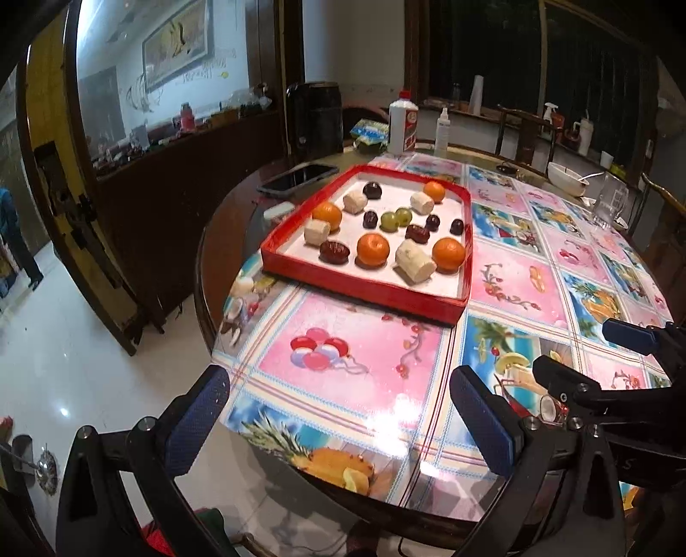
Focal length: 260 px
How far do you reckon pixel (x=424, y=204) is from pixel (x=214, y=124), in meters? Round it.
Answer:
1.40
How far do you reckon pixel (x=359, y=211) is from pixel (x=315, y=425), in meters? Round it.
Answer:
0.29
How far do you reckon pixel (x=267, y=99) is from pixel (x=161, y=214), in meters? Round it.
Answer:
0.94
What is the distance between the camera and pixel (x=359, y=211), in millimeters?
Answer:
360
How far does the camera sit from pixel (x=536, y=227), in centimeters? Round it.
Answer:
37
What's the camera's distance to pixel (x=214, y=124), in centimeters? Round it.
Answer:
114
